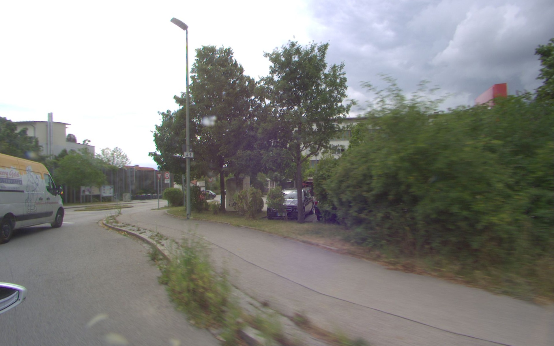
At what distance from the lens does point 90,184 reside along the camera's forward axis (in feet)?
109

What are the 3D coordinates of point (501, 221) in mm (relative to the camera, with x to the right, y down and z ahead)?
(2972, 546, 3759)

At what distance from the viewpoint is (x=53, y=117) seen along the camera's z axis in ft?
145

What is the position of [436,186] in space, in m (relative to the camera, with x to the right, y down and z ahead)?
(2.40, 0.11, 4.28)

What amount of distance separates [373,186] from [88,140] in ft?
200

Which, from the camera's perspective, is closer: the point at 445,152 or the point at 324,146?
the point at 445,152

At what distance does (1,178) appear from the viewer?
760 cm

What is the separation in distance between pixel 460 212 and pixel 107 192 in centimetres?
4054

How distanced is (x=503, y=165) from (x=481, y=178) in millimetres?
1177

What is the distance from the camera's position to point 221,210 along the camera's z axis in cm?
1681

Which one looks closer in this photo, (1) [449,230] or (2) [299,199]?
(1) [449,230]

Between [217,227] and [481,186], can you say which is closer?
[481,186]

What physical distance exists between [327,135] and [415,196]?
23.1 ft

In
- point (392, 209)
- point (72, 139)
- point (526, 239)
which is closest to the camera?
point (526, 239)

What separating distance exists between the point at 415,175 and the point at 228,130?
9.29 m

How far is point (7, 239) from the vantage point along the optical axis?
8.42 metres

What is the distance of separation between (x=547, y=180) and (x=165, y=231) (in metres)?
9.09

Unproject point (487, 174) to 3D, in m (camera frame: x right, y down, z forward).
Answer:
(2.88, -0.05, 3.88)

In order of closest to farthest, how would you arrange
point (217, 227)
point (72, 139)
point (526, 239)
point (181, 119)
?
point (526, 239) < point (217, 227) < point (181, 119) < point (72, 139)

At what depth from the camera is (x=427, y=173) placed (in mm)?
4341

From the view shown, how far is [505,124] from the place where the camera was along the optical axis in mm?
5502

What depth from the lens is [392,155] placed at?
4.56 meters

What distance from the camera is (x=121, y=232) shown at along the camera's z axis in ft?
31.5
